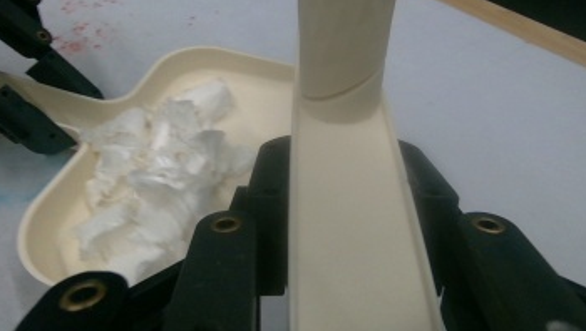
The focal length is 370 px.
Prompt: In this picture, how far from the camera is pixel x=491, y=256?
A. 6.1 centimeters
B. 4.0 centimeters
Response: A.

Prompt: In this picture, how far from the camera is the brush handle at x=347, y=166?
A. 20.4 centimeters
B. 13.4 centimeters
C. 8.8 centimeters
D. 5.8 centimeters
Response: C.

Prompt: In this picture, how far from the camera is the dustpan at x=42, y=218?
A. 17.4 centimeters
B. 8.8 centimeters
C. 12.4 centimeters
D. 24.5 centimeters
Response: A.

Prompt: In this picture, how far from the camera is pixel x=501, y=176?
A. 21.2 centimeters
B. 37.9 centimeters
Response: A.

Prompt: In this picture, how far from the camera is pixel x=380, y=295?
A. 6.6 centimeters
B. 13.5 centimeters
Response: A.

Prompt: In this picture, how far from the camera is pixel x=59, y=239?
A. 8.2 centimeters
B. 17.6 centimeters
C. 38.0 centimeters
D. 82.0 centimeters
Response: B.

